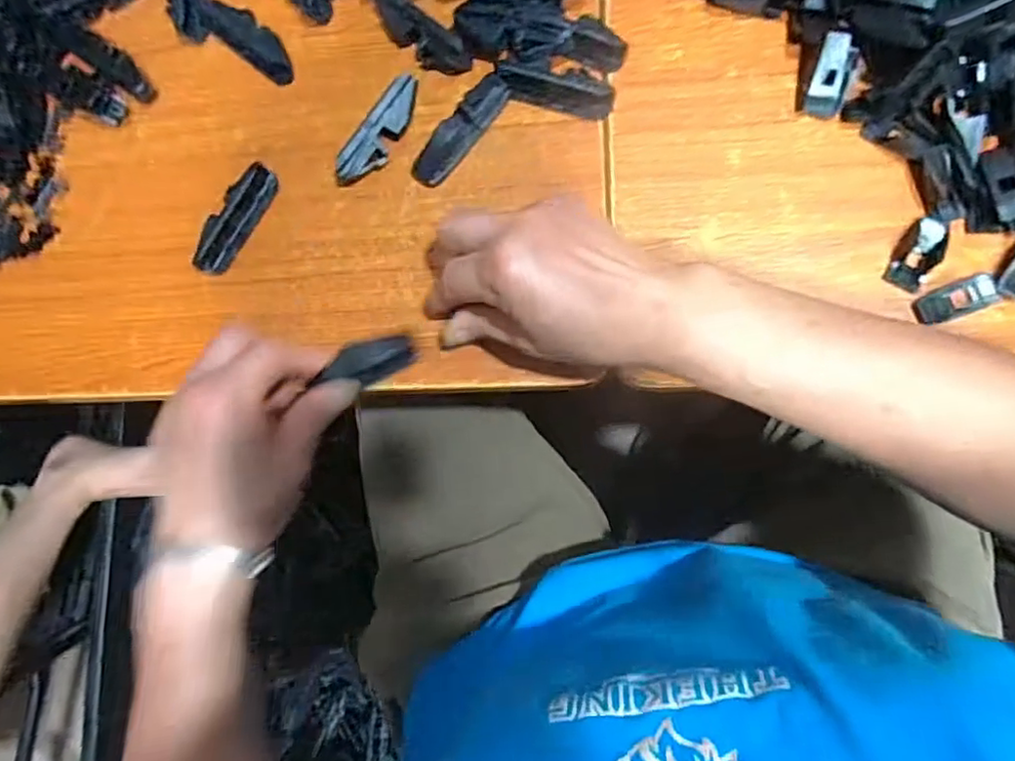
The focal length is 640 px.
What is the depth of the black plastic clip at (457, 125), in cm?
37.8
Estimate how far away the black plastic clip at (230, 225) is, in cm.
39.8
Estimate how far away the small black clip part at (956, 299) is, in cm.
34.3
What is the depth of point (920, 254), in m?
0.34
